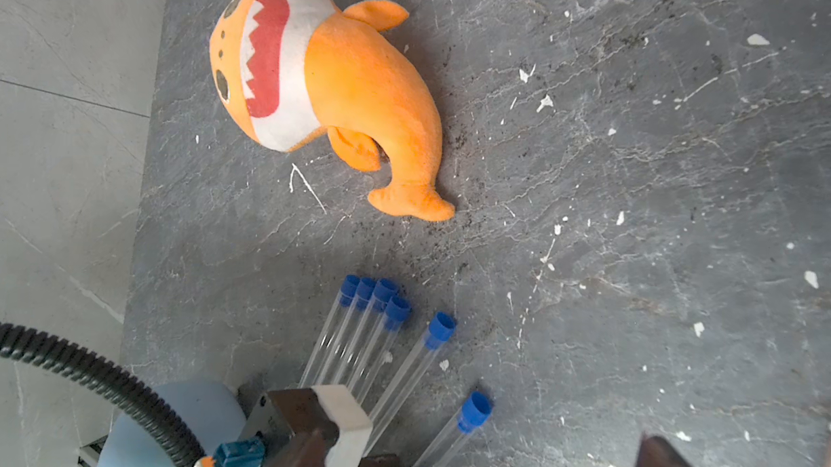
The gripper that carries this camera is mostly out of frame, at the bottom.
- required gripper move to reach the orange shark plush (metres; use signs: + is right and up and forward): -0.116, +0.021, +0.237
- the tube at (342, 300) forward separation from fingertips along the gripper's pointing direction (metres): 0.212
- estimated depth of the blue stopper at (477, 404) (metres): 0.271
- left or right from the jaws to the tube at (342, 300): left
